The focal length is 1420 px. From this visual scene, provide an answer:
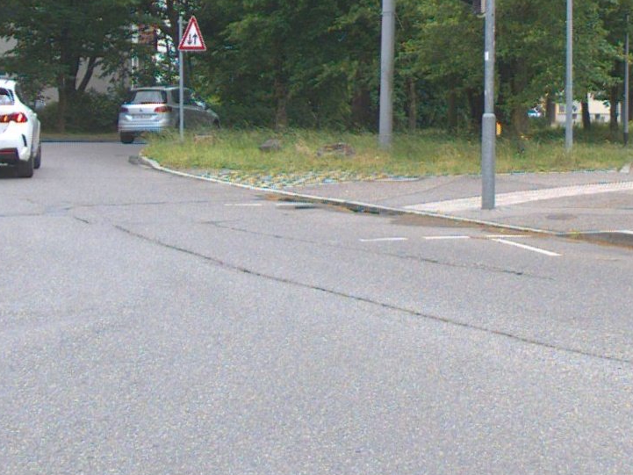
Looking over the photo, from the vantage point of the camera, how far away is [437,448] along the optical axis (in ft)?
19.4

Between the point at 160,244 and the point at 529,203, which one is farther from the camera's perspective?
the point at 529,203

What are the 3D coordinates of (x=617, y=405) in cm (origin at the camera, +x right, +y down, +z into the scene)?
(142, 75, 676)

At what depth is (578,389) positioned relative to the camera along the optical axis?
23.4 feet

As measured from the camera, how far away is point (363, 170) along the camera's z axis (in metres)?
22.7

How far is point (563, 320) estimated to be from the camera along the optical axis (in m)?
9.30

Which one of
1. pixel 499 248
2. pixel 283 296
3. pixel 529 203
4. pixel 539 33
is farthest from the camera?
pixel 539 33

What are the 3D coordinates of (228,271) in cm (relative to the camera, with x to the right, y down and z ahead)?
(-70, 26, 1138)

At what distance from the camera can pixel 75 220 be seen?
1548cm

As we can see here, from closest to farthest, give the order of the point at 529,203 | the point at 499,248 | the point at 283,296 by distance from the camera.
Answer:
1. the point at 283,296
2. the point at 499,248
3. the point at 529,203

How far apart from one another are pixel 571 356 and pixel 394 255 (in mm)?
4867

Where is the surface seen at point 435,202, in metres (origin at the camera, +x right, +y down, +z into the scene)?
(1.50, -0.43, 17.95)

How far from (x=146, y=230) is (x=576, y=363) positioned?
7796 millimetres

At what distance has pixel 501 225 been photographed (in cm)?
1564

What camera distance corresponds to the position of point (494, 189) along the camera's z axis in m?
18.8

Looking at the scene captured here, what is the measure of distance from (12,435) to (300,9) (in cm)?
2467

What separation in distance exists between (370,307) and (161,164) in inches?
676

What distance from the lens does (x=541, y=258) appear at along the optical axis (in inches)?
500

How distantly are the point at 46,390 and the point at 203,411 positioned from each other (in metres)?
0.90

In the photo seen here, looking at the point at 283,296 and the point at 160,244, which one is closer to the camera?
the point at 283,296

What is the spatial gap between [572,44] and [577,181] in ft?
21.3

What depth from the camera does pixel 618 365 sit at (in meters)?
7.72
